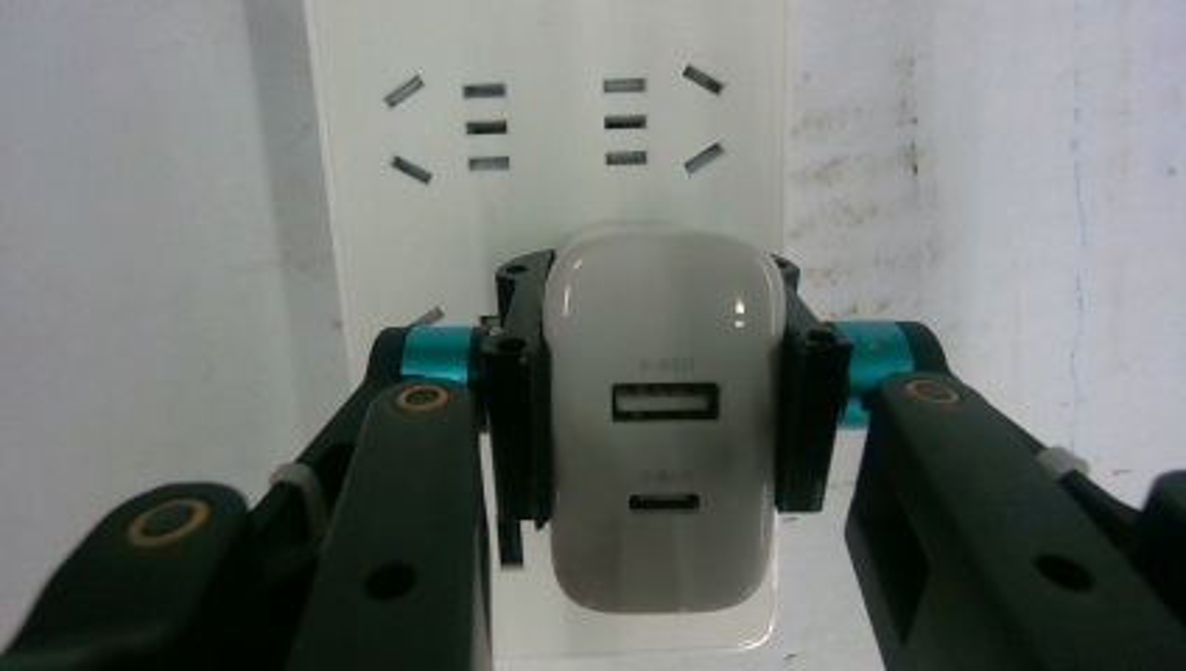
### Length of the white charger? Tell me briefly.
I make the white charger about 59mm.

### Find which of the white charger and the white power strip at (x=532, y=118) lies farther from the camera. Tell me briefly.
That would be the white power strip.

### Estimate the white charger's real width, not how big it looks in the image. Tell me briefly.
Approximately 33mm.

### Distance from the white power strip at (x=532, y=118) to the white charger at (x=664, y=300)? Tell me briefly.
Around 47mm, point to point.

